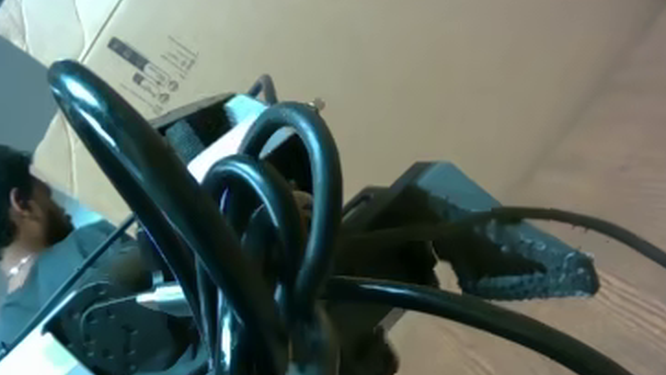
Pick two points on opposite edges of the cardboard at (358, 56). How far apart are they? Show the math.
Actual size: about 83.3 cm
Edge pixels: (80, 56), (619, 56)
Size in the image = 619 - 80 = 539 px
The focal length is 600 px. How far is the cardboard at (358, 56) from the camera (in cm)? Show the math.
Distance = focal length * actual size / size in the image = 600 * 83.3 / 539 = 92.7 cm
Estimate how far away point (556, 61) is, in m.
0.91
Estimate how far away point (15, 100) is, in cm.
339.2
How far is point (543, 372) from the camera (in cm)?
62.7
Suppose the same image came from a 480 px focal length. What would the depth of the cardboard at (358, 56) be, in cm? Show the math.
Distance = focal length * actual size / size in the image = 480 * 83.3 / 539 = 74.2 cm
